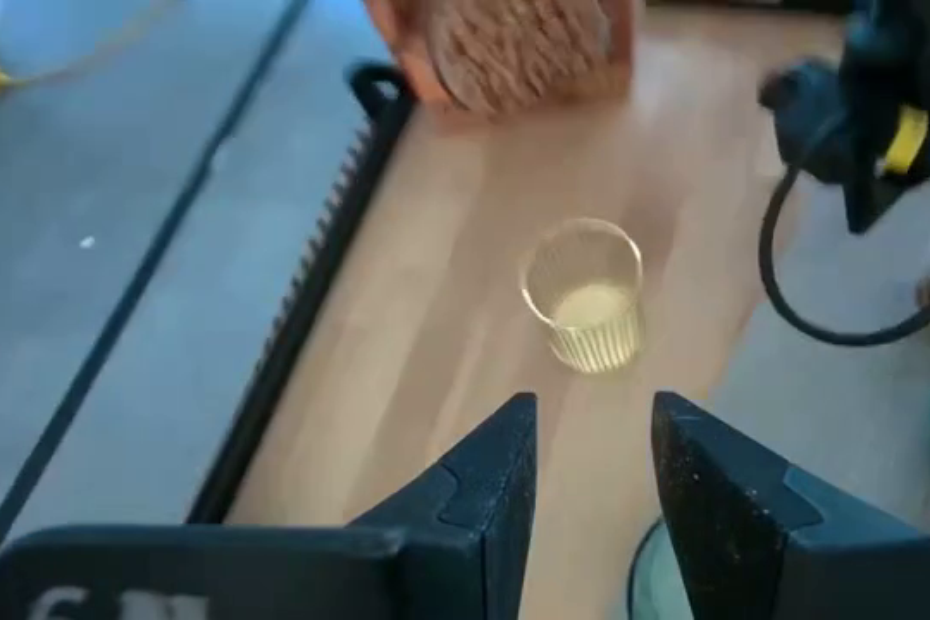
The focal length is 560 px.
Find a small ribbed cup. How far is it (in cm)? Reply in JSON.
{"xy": [582, 266], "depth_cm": 43.7}
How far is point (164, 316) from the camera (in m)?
1.57
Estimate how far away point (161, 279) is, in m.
1.62
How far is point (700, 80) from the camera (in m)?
0.53
